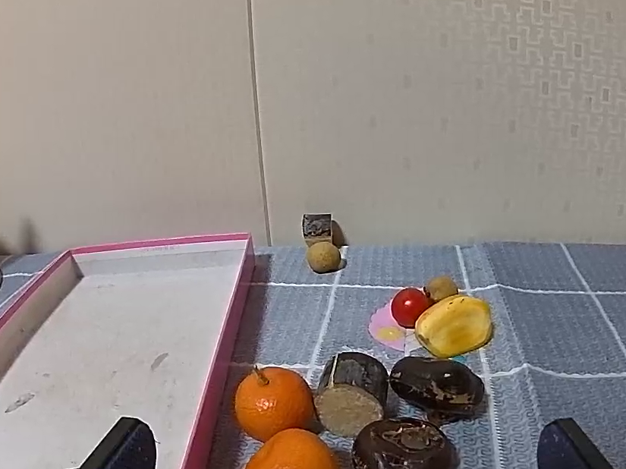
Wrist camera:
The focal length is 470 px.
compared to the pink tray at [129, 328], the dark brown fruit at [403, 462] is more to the right in this shot.
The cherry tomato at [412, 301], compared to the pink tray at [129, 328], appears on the right side in the image.
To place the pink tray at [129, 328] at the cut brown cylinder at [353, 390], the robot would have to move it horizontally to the right in the image.
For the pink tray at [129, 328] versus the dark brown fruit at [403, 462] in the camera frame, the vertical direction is up.
